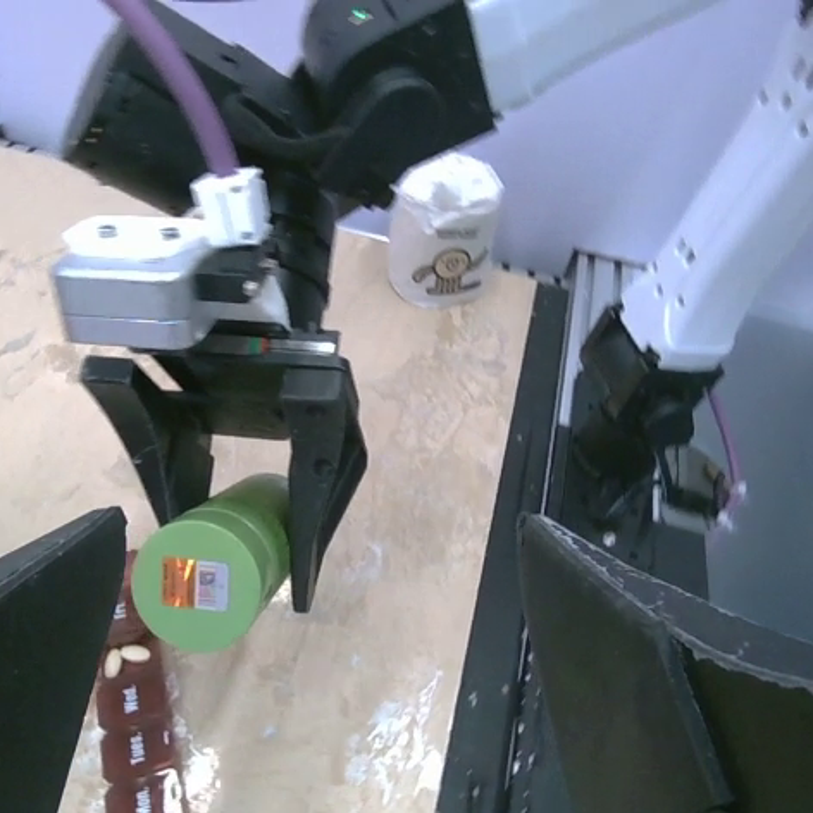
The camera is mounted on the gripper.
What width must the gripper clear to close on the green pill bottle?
It's about 6.4 cm across.
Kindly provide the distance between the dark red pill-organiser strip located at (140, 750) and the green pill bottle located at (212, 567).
approx 20.3 cm
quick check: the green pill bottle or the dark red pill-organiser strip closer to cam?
the green pill bottle
